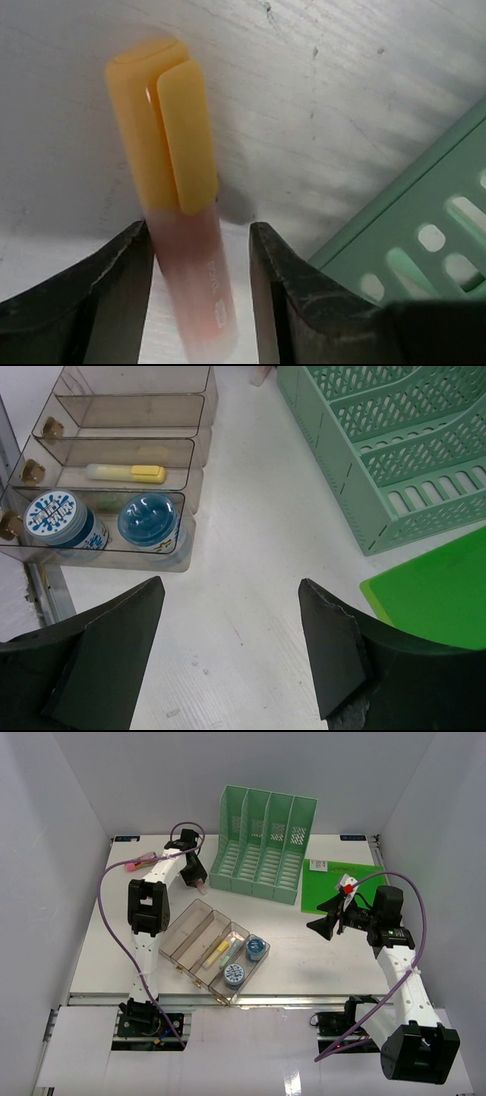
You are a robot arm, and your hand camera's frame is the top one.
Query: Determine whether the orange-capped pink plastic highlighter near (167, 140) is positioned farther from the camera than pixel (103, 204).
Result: No.
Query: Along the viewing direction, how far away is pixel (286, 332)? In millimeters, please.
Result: 72
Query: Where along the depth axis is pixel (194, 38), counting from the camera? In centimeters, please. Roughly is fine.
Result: 12
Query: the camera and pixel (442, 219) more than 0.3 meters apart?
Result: No.
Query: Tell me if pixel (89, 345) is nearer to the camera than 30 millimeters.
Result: No.
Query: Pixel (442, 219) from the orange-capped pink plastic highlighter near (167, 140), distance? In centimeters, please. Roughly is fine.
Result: 9
